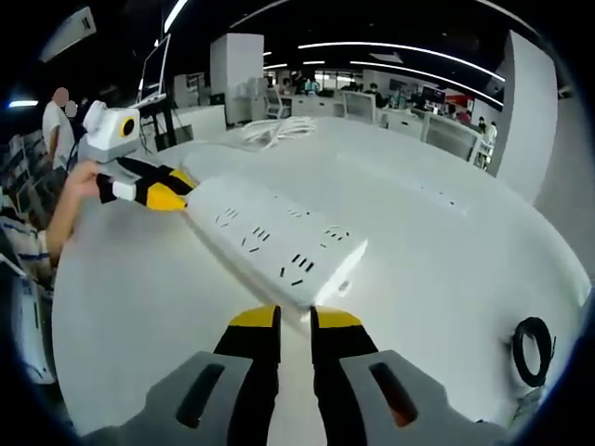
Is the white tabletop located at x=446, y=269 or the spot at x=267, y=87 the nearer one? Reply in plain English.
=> Between the white tabletop located at x=446, y=269 and the spot at x=267, y=87, the one that comes first in depth is the white tabletop located at x=446, y=269.
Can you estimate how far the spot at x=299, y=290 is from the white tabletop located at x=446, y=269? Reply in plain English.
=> Going straight from the white tabletop located at x=446, y=269 to the spot at x=299, y=290 covers 0.187 m.
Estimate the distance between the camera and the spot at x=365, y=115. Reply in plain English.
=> The estimated depth of the spot at x=365, y=115 from the camera is 1.980 m.
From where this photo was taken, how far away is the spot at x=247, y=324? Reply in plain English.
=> The depth of the spot at x=247, y=324 is 0.083 m.
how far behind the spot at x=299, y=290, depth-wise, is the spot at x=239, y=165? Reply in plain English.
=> The extra depth of the spot at x=239, y=165 over the spot at x=299, y=290 is 0.241 m.
